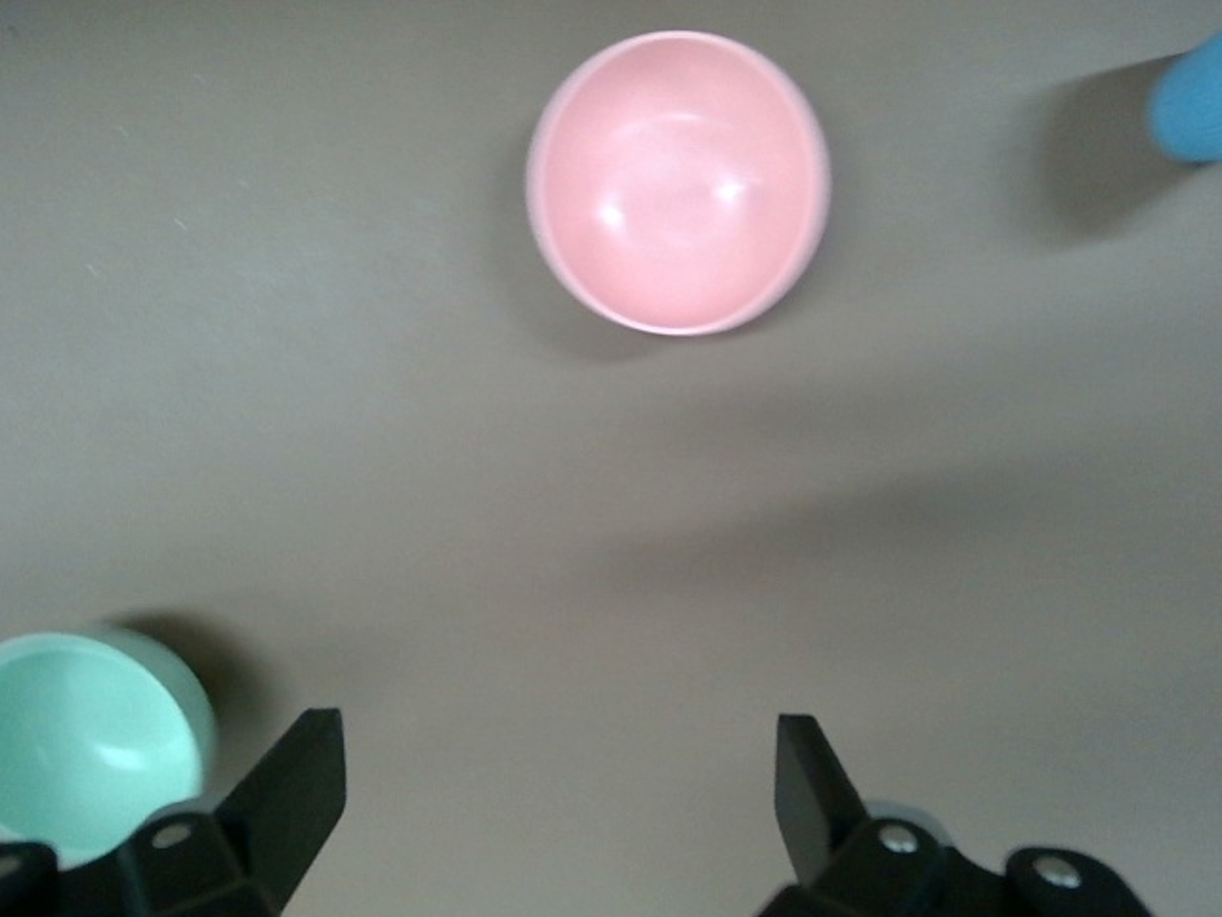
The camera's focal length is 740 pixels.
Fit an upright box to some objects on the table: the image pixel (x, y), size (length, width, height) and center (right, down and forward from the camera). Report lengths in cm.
- pink bowl: [678, 182], [13.6, 13.4, 5.3], [3.2, -13.2, 37.0] cm

